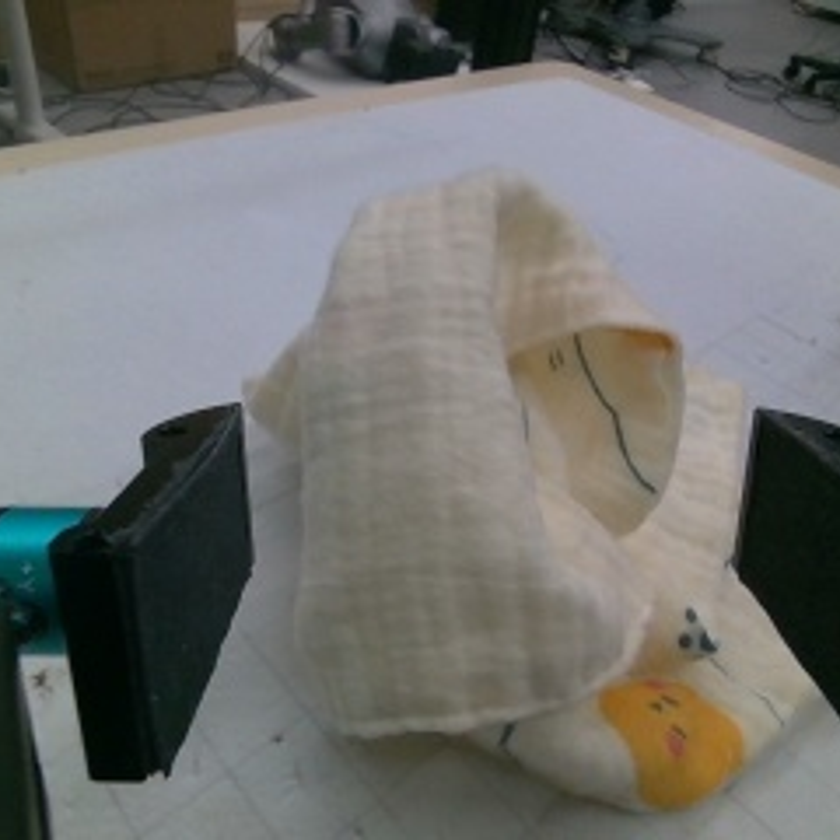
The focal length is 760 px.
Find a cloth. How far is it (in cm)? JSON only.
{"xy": [526, 610], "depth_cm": 13.5}
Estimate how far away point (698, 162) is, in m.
0.466
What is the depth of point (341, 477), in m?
0.143
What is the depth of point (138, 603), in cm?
6.8
